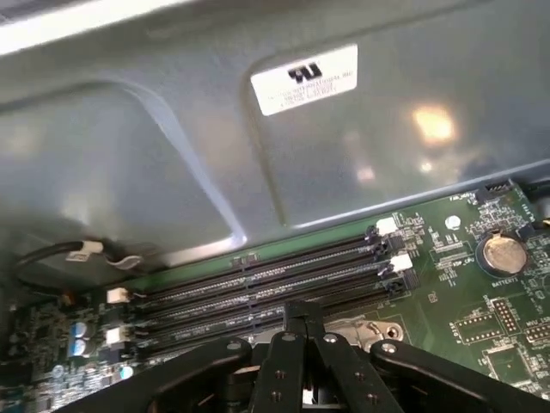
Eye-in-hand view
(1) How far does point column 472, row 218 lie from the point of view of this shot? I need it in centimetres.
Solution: Around 18.5cm
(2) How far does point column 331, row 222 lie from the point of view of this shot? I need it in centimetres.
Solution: Around 18.9cm
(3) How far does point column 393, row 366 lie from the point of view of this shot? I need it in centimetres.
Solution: Around 9.9cm
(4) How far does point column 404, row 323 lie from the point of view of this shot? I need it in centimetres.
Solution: Around 16.9cm
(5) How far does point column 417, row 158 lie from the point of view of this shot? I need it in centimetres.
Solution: Around 15.1cm
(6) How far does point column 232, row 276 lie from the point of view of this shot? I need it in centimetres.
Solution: Around 18.9cm
